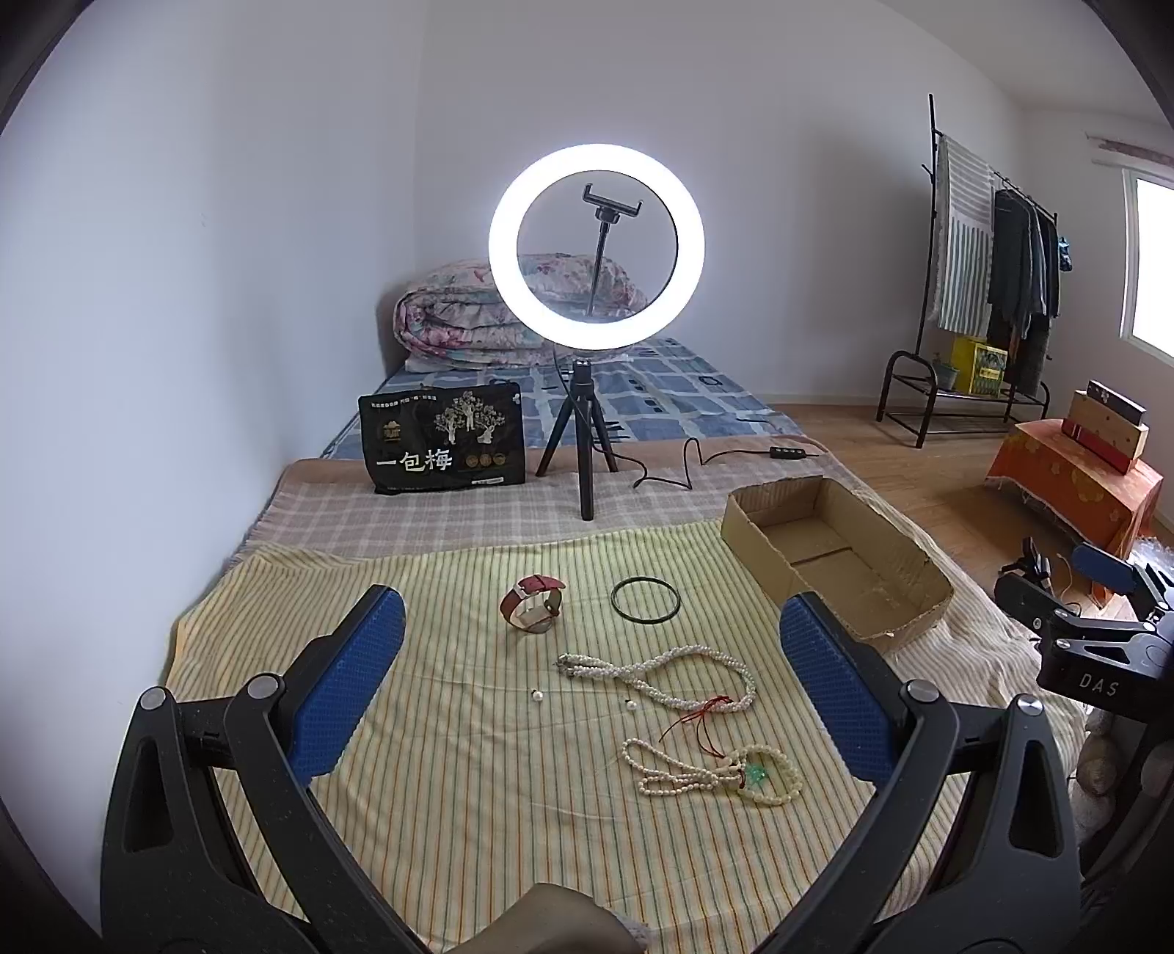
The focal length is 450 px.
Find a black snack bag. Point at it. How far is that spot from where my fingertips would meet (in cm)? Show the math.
Where the fingertips would meet: at (588, 581), depth ≈ 13.1 cm
Black snack bag: at (425, 439), depth ≈ 60.2 cm
Forward = object depth - fingertip depth = 60.2 - 13.1 = 47.1 cm
Right of the fingertips ≈ -22.7 cm
Down from the fingertips ≈ -6.8 cm
Total distance = √(forward² + right² + down²) = √(47.1² + (-22.7)² + (-6.8)²) = 52.7 cm
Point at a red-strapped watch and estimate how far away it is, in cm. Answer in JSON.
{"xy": [532, 614], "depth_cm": 41.6}
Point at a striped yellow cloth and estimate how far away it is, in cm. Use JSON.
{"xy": [467, 793], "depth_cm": 25.1}
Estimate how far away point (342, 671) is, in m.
0.074
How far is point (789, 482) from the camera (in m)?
0.539
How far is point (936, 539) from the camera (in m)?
1.035
